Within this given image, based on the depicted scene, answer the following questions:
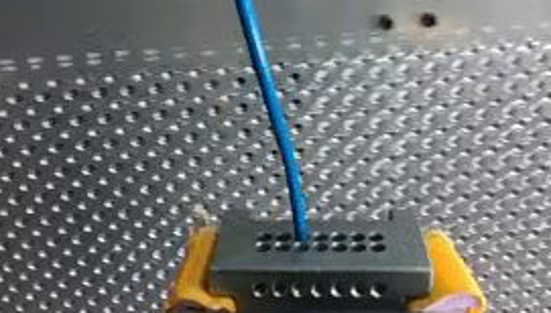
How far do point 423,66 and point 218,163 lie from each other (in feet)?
0.56

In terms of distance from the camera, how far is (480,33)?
0.43 meters

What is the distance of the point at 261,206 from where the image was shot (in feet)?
1.60

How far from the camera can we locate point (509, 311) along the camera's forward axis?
1.746 feet

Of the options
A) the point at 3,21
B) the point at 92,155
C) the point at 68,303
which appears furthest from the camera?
the point at 68,303

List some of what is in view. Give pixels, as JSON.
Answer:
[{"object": "blue cable", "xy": [259, 61]}, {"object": "grey connector", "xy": [322, 261]}]

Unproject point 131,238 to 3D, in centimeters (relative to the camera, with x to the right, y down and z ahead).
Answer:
(-11.6, 6.7, 50.2)

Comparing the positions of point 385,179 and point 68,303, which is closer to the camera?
point 385,179

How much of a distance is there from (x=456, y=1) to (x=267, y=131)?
0.17 m

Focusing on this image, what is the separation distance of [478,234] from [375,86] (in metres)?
0.16

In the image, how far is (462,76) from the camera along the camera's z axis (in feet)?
1.45

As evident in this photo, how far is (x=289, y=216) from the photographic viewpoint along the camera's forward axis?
49.2cm

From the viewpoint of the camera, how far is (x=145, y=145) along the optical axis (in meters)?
0.47

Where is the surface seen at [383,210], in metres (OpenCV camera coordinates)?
(0.087, 0.044, 0.491)

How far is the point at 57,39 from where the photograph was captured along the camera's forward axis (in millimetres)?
435

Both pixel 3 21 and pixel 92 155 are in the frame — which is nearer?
pixel 3 21

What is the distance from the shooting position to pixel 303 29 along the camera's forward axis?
0.43 m

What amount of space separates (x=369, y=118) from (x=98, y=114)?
19.9 centimetres
